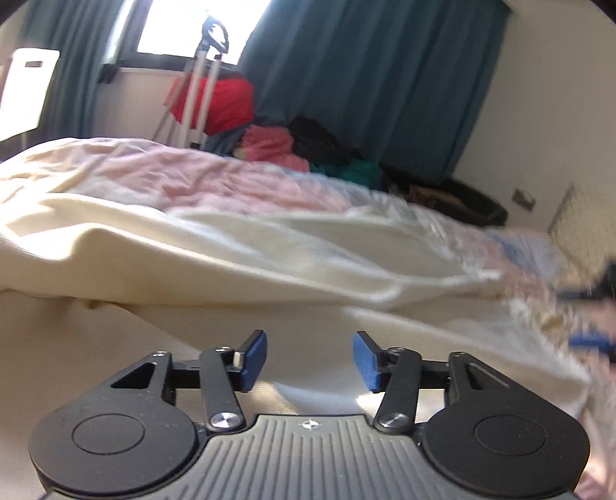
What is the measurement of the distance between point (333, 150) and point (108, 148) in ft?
3.464

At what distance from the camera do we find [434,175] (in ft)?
6.016

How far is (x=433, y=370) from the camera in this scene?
88 mm

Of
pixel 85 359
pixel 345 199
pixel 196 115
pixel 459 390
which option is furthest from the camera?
pixel 196 115

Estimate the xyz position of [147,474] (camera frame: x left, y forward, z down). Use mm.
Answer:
(31, 37, 40)

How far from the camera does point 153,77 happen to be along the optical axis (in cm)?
111.1

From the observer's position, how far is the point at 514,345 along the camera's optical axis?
31.4cm

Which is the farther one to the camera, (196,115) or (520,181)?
(520,181)

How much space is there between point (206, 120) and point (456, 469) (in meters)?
1.304

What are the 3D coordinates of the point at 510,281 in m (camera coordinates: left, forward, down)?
(-0.487, 0.573, 0.036)

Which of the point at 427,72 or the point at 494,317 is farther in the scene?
the point at 427,72

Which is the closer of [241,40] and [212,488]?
[212,488]

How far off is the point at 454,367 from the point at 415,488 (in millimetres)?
54

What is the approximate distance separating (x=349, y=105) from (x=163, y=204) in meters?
1.472

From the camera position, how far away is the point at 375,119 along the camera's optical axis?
1520 millimetres

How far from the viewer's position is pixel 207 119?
41.54 inches

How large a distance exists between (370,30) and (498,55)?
43.08 inches

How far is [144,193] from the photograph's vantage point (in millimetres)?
323

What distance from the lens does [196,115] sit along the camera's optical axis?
1.026 meters

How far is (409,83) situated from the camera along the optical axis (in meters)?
1.393

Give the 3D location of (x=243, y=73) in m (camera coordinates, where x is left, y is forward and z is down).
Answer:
(0.333, 1.179, -0.974)

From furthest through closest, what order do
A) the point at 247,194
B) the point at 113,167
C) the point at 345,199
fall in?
the point at 345,199 > the point at 247,194 > the point at 113,167

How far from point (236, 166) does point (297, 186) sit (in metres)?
0.120
